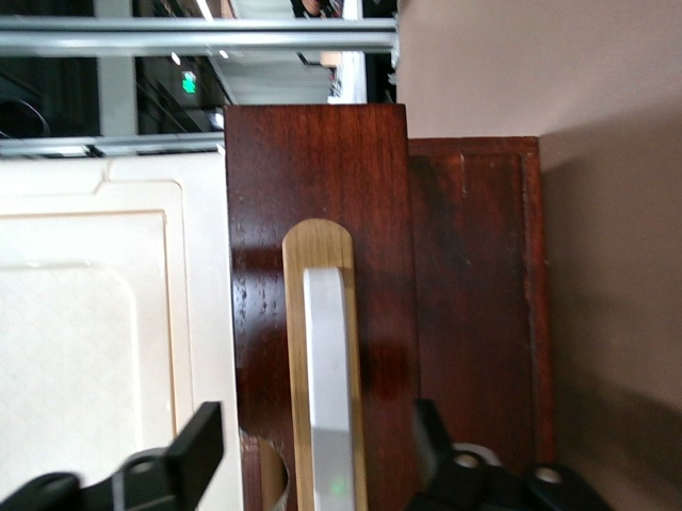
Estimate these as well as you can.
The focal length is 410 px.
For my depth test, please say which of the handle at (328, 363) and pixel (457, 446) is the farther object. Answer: handle at (328, 363)
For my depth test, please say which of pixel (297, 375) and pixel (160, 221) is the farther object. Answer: pixel (160, 221)
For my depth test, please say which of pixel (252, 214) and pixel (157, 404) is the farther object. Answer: pixel (157, 404)
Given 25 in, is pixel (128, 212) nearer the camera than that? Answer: yes
